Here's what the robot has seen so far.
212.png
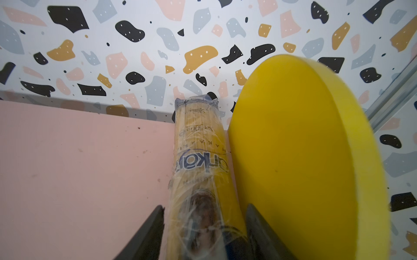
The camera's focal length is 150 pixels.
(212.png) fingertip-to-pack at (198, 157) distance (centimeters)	5.6
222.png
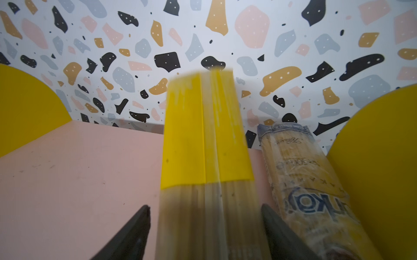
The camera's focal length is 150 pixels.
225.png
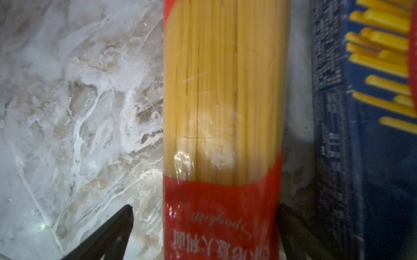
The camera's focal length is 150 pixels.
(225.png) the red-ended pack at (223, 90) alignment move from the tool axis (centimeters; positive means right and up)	[1.2, 6.8]
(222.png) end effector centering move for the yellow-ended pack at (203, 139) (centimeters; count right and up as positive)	[0.0, 2.6]
